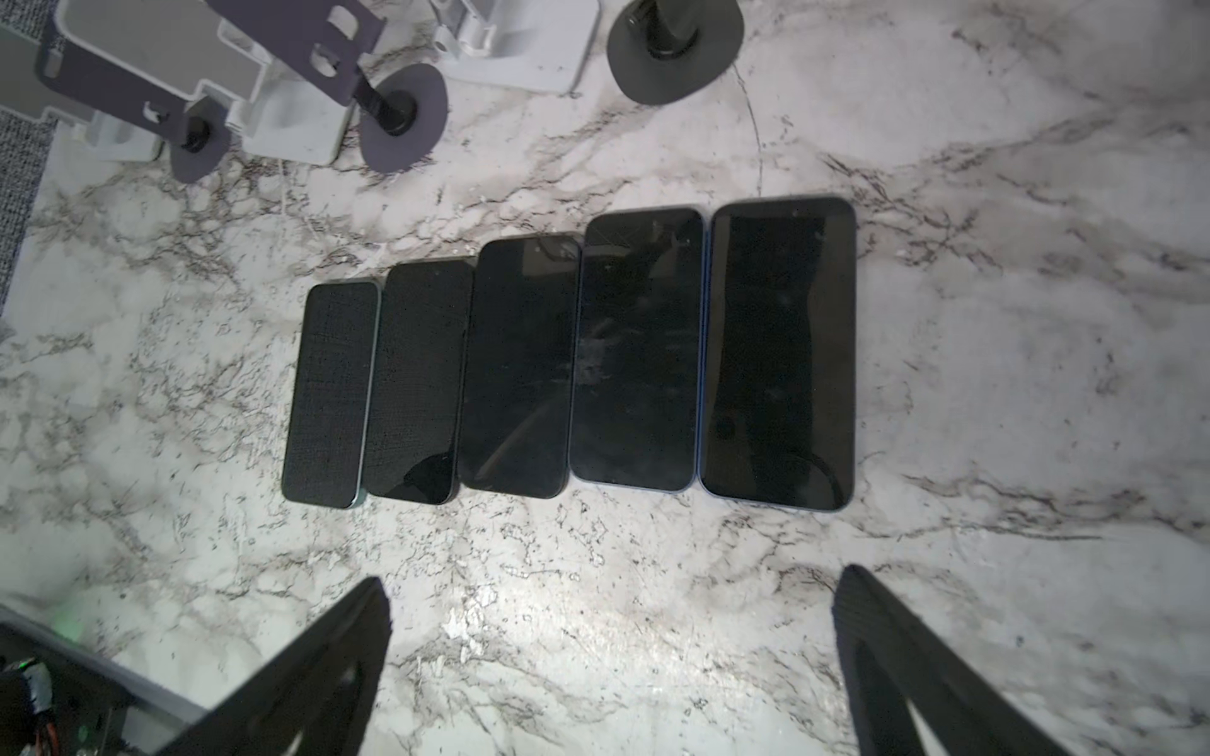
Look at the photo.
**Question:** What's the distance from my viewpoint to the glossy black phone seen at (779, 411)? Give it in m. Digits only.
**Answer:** 0.210

